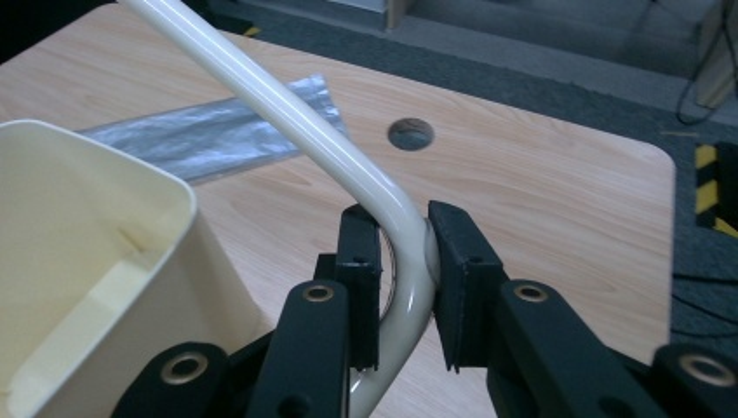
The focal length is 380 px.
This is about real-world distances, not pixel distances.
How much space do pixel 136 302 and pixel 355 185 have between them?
0.12 metres

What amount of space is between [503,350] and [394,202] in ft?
0.13

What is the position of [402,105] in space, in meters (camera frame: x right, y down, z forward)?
(0.039, -0.116, 0.426)

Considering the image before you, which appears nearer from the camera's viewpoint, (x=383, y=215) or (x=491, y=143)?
(x=383, y=215)

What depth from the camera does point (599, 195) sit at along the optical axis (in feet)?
1.13

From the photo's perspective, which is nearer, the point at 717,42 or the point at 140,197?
the point at 140,197

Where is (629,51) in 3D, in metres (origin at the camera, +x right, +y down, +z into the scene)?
(0.989, -0.595, 1.420)

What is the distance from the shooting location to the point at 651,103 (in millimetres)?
1260

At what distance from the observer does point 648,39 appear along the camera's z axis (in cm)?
145.9

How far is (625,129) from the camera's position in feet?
3.95

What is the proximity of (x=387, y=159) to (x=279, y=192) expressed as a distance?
0.365ft

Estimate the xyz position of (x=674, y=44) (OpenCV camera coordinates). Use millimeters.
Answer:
(1166, -625, 1429)

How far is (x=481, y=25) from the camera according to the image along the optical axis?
1.56 m

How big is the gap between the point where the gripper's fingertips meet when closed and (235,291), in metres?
0.16

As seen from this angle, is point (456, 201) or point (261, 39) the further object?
point (261, 39)

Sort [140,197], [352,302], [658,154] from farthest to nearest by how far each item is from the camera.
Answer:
[658,154]
[140,197]
[352,302]

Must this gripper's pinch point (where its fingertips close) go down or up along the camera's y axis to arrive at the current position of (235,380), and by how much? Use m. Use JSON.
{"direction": "down", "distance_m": 0.022}

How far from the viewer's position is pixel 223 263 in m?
0.22

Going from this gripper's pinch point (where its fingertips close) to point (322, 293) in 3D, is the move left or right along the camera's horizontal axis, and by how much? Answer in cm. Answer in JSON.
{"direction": "left", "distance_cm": 1.7}

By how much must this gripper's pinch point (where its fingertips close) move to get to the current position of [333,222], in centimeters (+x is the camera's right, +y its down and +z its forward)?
(-4.0, 0.6, 22.8)

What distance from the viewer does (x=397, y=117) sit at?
1.361ft

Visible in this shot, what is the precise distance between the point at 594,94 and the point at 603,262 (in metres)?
1.23

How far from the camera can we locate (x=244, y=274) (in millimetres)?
315

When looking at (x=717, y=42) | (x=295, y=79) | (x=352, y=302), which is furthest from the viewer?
(x=717, y=42)

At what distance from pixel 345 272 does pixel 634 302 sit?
12.03 inches

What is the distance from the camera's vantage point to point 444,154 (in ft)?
1.25

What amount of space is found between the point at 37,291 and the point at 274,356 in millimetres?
314
